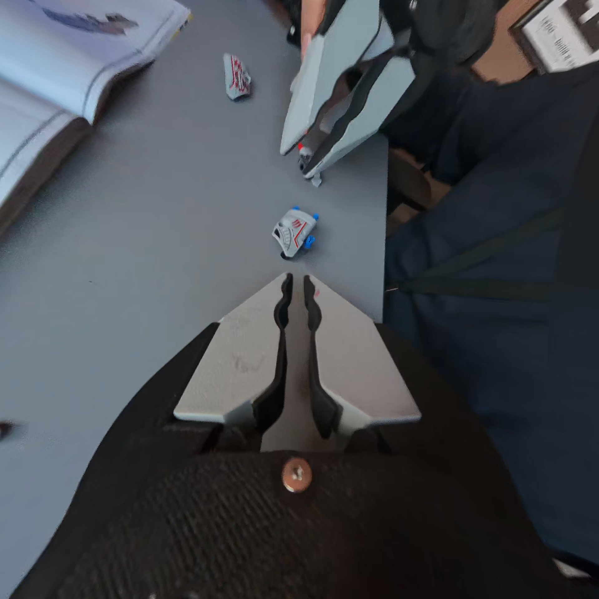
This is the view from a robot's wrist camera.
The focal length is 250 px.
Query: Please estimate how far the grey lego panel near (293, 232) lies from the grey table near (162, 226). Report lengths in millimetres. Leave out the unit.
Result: 85
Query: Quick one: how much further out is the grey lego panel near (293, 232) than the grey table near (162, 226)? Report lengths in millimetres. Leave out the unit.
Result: 30
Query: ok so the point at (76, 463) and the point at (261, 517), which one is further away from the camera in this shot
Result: point at (76, 463)
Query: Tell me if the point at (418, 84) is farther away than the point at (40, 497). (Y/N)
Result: Y
